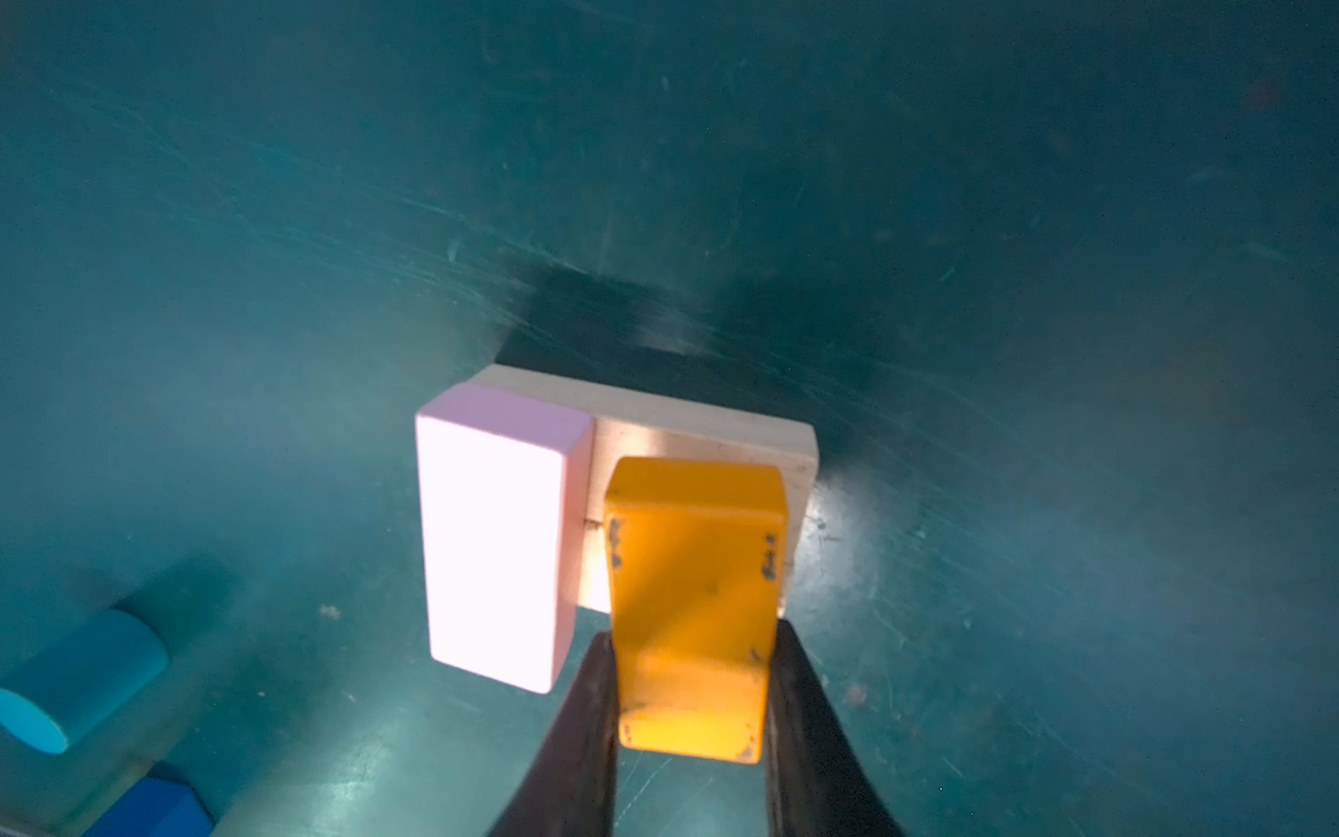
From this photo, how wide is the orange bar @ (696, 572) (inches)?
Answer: The orange bar @ (696, 572): about 1.0 inches.
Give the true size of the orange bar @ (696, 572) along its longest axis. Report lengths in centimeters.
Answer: My estimate is 5.2 centimeters.
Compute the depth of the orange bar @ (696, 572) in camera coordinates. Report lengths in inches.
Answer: The depth is 2.8 inches.
